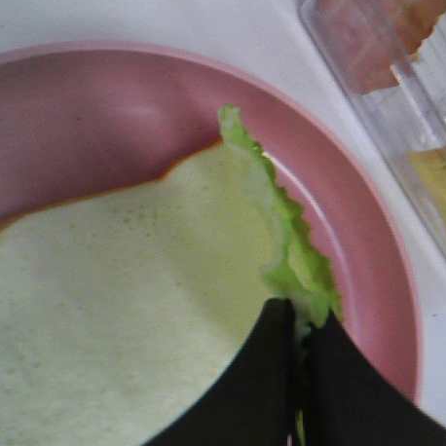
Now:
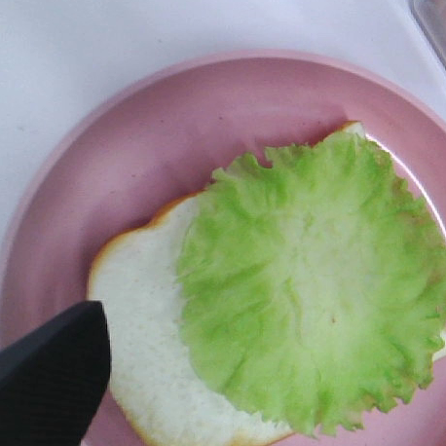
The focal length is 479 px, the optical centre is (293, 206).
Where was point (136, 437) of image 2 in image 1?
out of view
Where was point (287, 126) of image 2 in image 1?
[162, 133]
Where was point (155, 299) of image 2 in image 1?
out of view
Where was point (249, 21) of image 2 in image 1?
[116, 13]
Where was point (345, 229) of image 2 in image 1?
[227, 250]
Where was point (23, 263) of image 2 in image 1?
out of view
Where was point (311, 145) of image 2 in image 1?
[190, 156]
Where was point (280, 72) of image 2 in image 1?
[150, 69]
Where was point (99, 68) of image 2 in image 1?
out of view
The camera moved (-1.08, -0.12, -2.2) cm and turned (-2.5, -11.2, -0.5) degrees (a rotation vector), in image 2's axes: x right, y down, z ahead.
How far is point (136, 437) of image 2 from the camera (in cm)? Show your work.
Same point in image 1: out of view, so can't triangulate
Depth ~ 18.6 cm
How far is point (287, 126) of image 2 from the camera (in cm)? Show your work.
Same point in image 1: (162, 133)
Lens distortion: small
With the camera's turn undone = (162, 133) rotated by (2.5, 11.2, 0.5) degrees = (259, 113)
Disparity in x = 259 - 287 = -28 px
Pixels from centre = 259 - 293 = -34 px
Depth = (focal length * move right - pixels from centre * move ahead) / disparity = (479 * (-1.08) - (-34) * (-2.2)) / (-28) = (-517.32 - 74.8) / (-28) = -592.12 / (-28) = 21.1 cm
